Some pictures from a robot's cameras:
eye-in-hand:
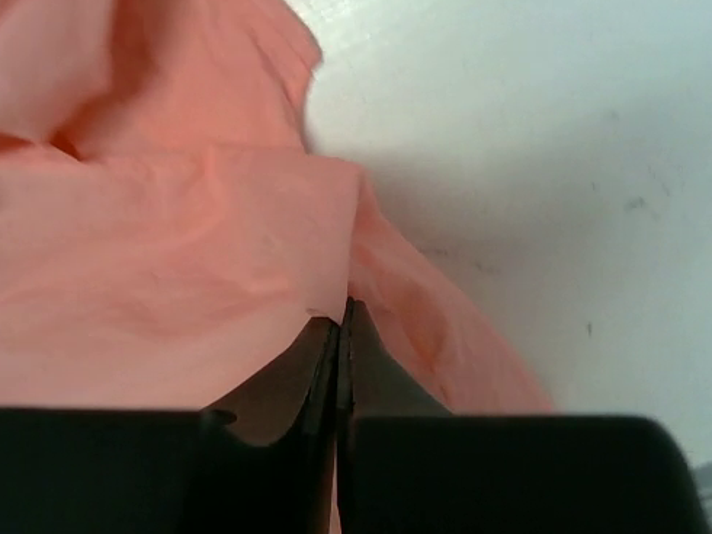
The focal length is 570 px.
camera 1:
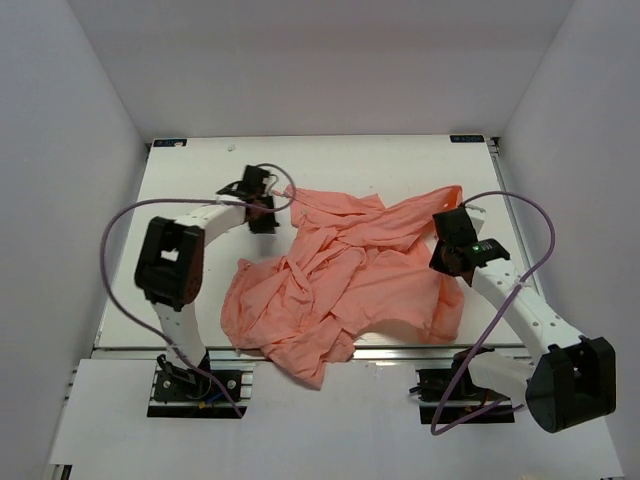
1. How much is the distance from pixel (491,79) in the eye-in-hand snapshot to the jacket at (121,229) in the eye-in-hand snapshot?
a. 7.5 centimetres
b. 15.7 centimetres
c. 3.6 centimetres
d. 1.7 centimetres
b
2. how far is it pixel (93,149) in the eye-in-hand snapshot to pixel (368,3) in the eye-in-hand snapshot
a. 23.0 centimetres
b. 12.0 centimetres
b
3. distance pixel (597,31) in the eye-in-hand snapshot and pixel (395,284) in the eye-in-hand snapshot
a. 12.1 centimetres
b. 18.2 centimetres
a
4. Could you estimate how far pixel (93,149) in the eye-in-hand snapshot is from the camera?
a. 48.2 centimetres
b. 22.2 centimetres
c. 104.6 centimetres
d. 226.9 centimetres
b
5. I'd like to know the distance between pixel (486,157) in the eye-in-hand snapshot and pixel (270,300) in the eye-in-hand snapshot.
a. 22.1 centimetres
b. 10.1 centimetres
b
